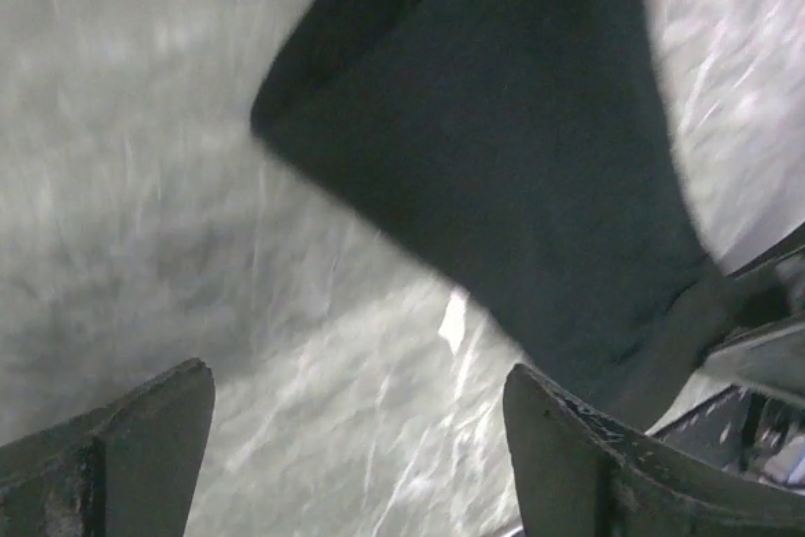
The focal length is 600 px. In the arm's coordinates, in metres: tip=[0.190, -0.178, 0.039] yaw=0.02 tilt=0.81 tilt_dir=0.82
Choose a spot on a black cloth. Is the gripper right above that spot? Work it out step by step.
Black cloth: at (459, 102)
Going straight down, the gripper lands at: (296, 332)
Gap right in the image: about 0.055 m
Gap up in the image: about 0.064 m
Image right, in the arm's axes = (cos(yaw), sin(yaw)) = (cos(0.02), sin(0.02)) = (1.000, 0.020)
Image up, in the arm's axes = (-sin(yaw), cos(yaw)) = (-0.020, 1.000)
Move = gap right * image right + gap up * image up = 0.055 * (1.000, 0.020) + 0.064 * (-0.020, 1.000) = (0.054, 0.065) m
Target = tip + move = (0.190, -0.178) + (0.054, 0.065) = (0.244, -0.113) m
Length of the move = sqrt(0.054^2 + 0.065^2) = 0.085 m
Lined up (within 0.02 m)? 0.085 >= 0.02, so no
